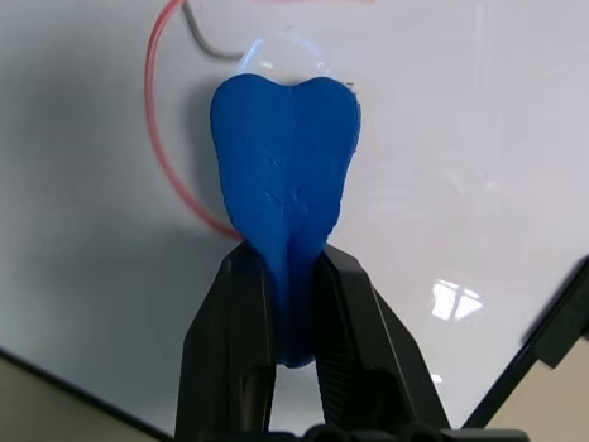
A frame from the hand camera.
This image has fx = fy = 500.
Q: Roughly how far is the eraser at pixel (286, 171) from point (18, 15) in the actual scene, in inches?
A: Close to 4 inches.
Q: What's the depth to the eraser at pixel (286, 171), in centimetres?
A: 12 centimetres, roughly.
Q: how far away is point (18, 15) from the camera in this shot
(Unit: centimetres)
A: I'd say 14 centimetres.
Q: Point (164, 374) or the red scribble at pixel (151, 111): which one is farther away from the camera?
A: Point (164, 374), it's more distant.
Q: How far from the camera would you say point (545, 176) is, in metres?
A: 0.15 metres from the camera.
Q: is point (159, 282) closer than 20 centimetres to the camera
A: yes
